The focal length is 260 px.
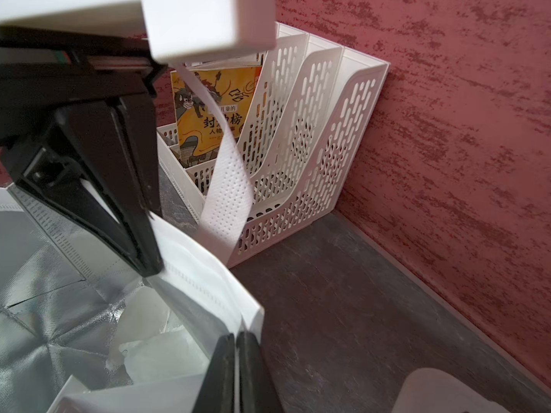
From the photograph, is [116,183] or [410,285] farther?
[410,285]

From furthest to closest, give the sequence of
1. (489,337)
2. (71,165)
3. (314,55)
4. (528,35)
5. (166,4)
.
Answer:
(489,337) → (314,55) → (528,35) → (71,165) → (166,4)

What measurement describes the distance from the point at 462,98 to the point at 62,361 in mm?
598

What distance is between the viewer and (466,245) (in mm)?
435

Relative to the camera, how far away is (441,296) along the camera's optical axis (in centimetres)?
49.5

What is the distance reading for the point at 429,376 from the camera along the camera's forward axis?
0.916 feet

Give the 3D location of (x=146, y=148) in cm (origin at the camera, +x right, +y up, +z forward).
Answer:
(-6.1, 2.5, 11.2)

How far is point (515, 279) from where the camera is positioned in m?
0.407

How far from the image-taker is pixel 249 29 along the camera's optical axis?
2.55 inches

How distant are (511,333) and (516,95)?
1.022 feet

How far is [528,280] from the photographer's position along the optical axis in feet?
1.300

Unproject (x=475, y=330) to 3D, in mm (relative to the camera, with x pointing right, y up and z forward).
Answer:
(291, -171, 444)

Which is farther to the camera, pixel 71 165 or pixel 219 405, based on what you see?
pixel 71 165

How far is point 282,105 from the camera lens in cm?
51.9

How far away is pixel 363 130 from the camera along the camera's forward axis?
444 millimetres

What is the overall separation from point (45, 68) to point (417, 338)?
19.34 inches

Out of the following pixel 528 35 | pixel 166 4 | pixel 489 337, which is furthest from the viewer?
pixel 489 337

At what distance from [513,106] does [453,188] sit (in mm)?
114

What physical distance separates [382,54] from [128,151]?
427 millimetres

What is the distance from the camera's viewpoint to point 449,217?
17.24 inches

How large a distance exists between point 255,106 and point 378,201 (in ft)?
0.920

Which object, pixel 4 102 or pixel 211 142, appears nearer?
pixel 4 102

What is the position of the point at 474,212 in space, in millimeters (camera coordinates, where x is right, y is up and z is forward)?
(270, -7, 411)
